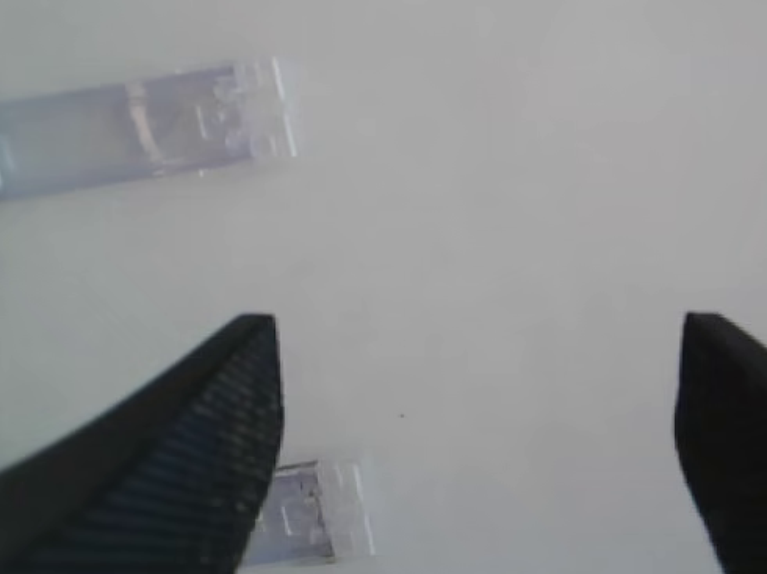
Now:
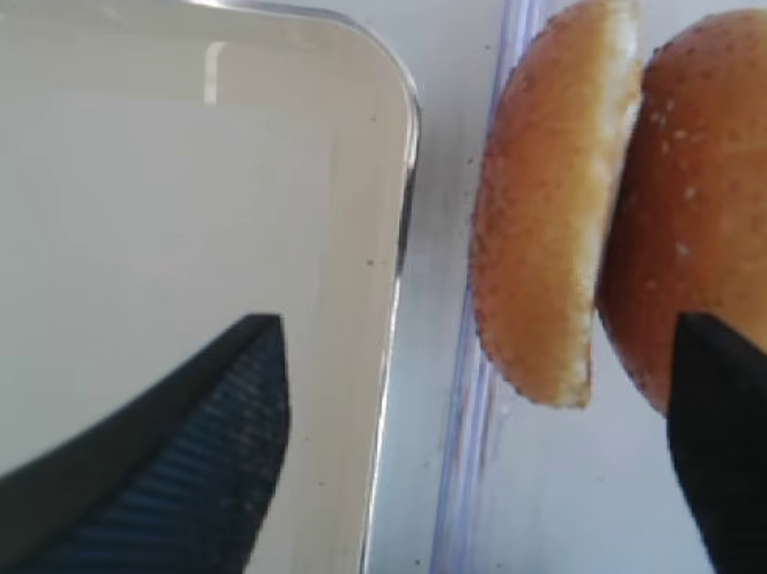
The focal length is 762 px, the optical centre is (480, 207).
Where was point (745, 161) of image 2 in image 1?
out of view
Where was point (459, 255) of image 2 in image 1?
out of view
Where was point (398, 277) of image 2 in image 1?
out of view
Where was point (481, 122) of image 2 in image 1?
out of view
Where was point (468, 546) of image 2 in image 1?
out of view
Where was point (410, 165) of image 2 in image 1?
out of view
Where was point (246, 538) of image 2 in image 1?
on the gripper
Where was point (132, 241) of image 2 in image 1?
out of view
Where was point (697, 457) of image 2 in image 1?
on the gripper
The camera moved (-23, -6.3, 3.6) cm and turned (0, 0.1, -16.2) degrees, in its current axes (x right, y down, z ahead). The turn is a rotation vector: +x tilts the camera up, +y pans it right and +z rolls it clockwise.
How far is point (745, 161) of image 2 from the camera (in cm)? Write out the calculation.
Match in image 1: out of view, so can't triangulate
Depth by eye ≈ 13.8 cm
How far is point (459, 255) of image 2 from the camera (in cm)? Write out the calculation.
Match in image 1: out of view, so can't triangulate
Depth by eye ≈ 23.7 cm
